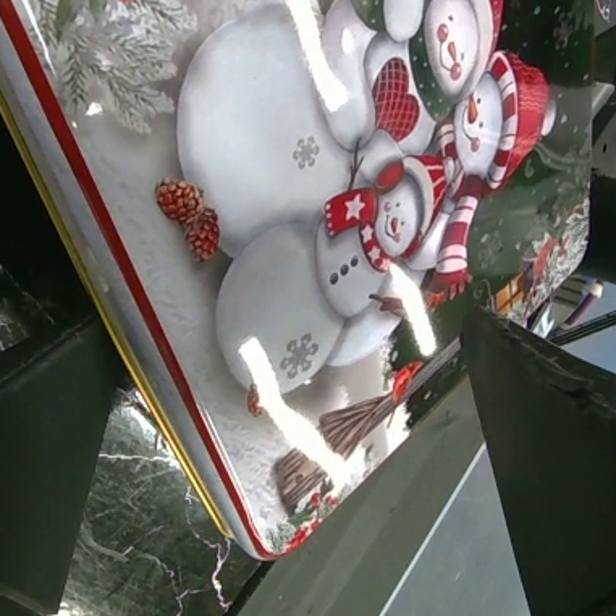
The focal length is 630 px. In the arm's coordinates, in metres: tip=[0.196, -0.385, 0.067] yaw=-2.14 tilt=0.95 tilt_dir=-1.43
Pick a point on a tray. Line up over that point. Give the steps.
Tray: pixel (290, 80)
Spot straight below the gripper: (293, 322)
Error right in the image: about -0.011 m
Error up in the image: about 0.056 m
Image right, in the arm's axes = (cos(yaw), sin(yaw)) = (cos(-2.14), sin(-2.14)) = (-0.539, -0.842)
Image up, in the arm's axes = (-sin(yaw), cos(yaw)) = (0.842, -0.539)
Move = error right * image right + error up * image up = -0.011 * (-0.539, -0.842) + 0.056 * (0.842, -0.539) = (0.053, -0.021) m
New position = tip + move = (0.196, -0.385) + (0.053, -0.021) = (0.249, -0.406) m
Distance to move = sqrt(0.053^2 + (-0.021)^2) = 0.057 m
Lined up before moving (within 0.02 m)? 0.057 >= 0.02, so no
